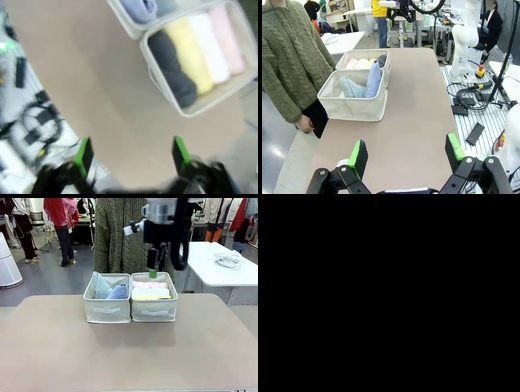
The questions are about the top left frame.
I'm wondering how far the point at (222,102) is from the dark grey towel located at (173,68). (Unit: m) 0.287 m
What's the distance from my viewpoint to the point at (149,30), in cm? 26.7 cm
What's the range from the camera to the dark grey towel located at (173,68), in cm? 32.8 cm
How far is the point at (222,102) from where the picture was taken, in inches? 18.2 in
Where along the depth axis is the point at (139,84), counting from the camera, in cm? 43.9 cm
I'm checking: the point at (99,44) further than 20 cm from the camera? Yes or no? yes
